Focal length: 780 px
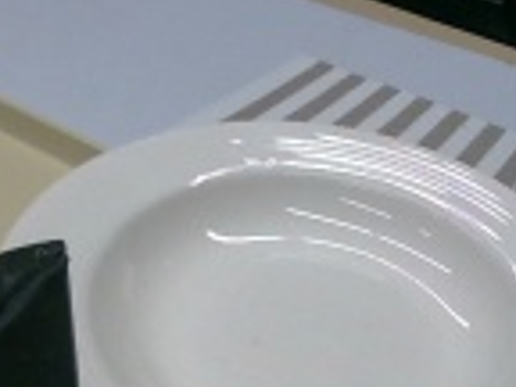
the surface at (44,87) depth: 0.431 meters
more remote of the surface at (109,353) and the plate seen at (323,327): the plate seen at (323,327)
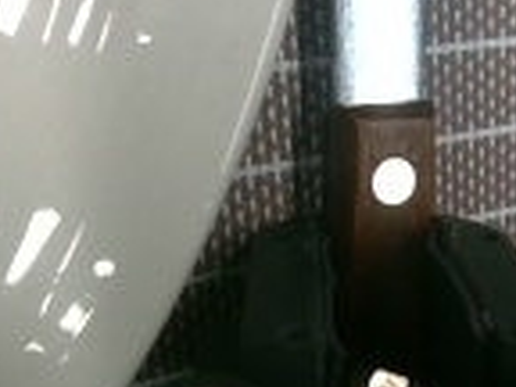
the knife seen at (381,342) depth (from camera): 0.087 meters
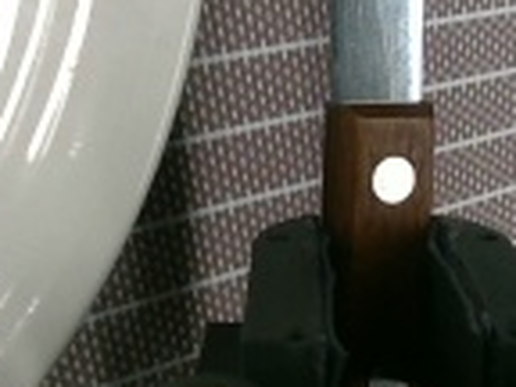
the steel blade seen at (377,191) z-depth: 0.089 meters
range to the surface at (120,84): 0.091 meters
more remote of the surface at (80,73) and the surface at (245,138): the surface at (245,138)
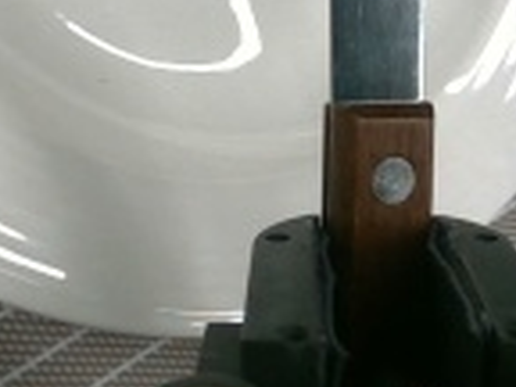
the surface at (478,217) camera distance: 0.178 meters
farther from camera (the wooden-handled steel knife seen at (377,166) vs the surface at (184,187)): the surface at (184,187)
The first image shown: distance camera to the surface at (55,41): 0.481 meters
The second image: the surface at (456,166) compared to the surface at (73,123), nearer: the surface at (73,123)
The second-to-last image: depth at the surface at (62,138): 0.090 meters
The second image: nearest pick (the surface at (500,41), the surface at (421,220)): the surface at (421,220)
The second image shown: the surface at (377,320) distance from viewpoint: 0.087 meters
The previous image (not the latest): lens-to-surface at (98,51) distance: 0.090 meters
